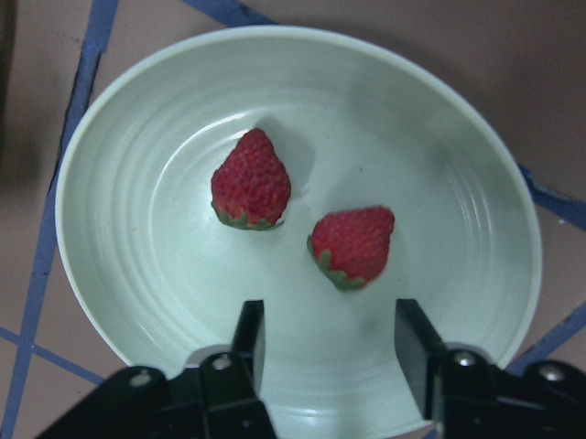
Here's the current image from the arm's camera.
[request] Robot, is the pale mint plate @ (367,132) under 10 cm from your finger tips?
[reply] yes
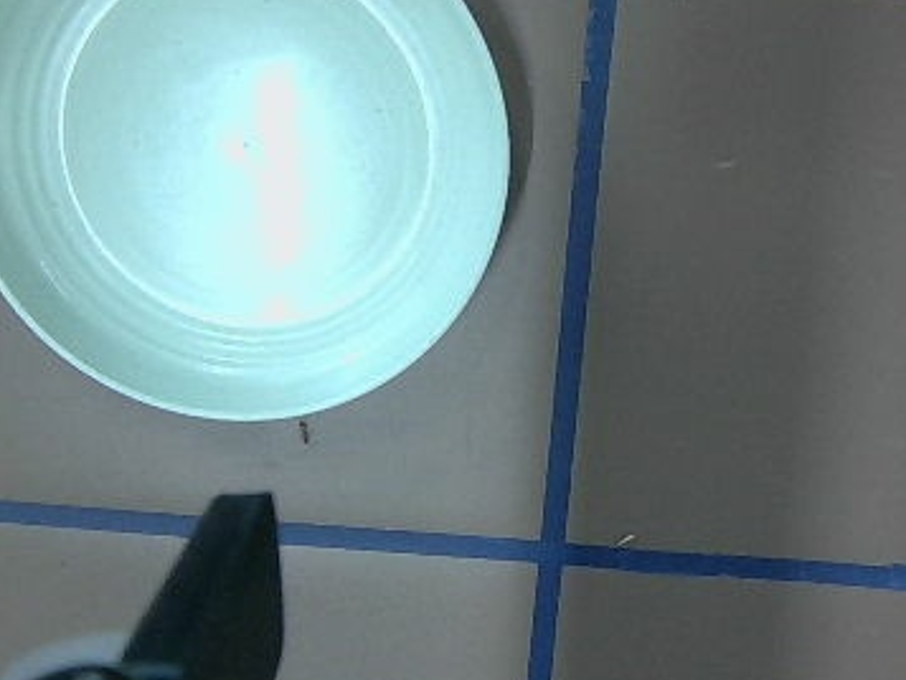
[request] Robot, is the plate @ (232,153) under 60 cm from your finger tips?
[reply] yes
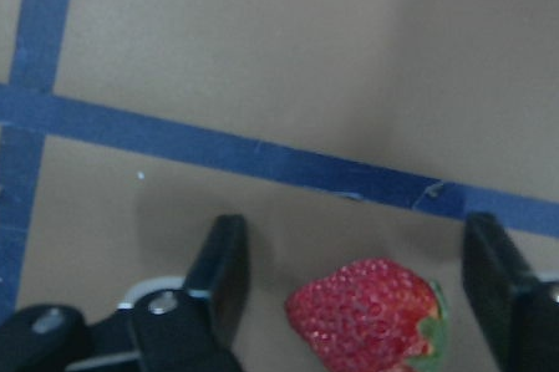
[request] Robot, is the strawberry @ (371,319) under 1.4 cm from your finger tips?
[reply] no
